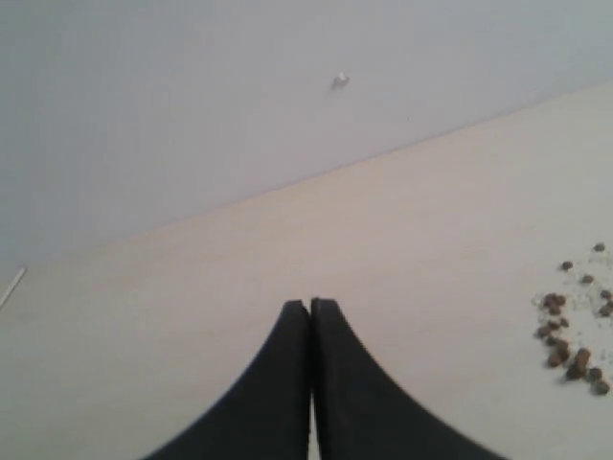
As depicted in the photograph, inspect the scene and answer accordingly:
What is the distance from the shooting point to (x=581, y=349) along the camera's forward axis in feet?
1.101

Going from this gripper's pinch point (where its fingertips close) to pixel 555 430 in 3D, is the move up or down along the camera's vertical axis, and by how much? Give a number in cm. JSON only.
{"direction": "down", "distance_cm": 10.4}

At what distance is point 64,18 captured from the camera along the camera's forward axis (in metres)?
0.570

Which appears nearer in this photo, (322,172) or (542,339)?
(542,339)

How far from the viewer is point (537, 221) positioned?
476 millimetres

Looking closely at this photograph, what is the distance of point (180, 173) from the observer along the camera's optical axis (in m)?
0.689

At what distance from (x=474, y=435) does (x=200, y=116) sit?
0.508 metres

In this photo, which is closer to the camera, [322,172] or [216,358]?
[216,358]

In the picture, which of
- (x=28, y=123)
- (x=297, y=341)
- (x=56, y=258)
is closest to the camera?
(x=297, y=341)

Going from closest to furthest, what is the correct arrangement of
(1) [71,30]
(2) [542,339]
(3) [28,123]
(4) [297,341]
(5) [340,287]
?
(4) [297,341] → (2) [542,339] → (5) [340,287] → (1) [71,30] → (3) [28,123]

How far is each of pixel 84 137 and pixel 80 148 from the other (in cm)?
1.7

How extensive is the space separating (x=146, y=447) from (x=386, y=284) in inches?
9.67

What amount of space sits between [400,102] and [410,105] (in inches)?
0.64

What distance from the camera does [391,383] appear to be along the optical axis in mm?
79

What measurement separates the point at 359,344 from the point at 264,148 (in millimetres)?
610

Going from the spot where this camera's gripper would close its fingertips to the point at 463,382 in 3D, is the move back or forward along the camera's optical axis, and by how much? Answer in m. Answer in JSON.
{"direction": "forward", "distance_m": 0.220}

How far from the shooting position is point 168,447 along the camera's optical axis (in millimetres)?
62

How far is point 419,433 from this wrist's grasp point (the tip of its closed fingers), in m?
0.058

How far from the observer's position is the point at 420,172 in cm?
63.7

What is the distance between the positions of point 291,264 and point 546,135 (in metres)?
0.382

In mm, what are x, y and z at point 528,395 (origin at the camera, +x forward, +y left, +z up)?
(318, -149, -124)

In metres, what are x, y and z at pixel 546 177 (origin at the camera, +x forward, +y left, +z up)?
(0.541, -0.275, 0.035)

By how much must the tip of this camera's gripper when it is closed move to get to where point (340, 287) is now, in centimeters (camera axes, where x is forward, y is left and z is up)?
(35.1, -3.4, -4.7)

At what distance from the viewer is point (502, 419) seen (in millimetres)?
308

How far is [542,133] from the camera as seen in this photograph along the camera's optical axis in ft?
2.088

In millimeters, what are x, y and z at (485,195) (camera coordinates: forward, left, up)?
(543, -207, 15)

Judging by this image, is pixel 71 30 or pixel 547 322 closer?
pixel 547 322
